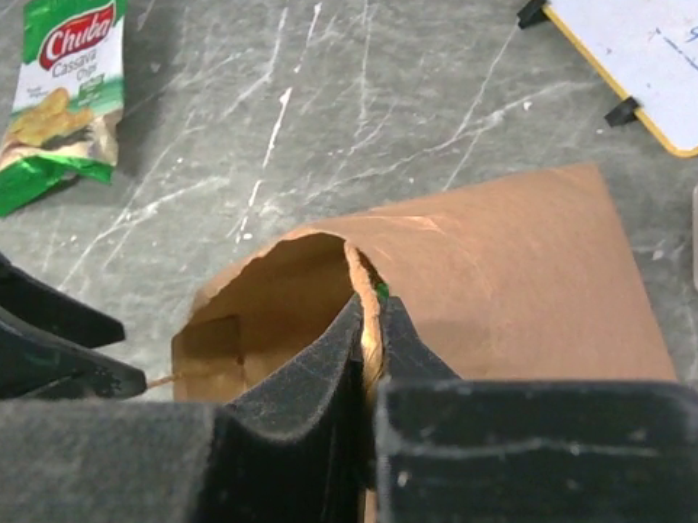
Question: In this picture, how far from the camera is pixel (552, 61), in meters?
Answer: The depth is 0.567 meters.

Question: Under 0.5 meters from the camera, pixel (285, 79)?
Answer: no

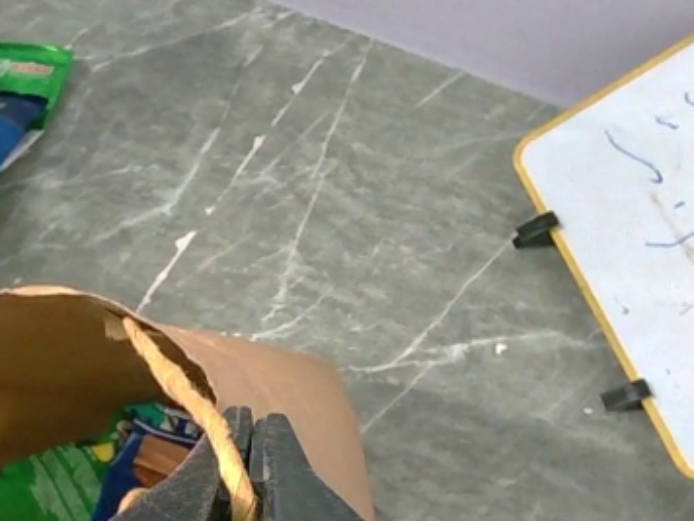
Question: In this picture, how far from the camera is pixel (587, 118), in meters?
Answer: The depth is 0.628 meters.

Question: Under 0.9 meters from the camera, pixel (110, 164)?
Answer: yes

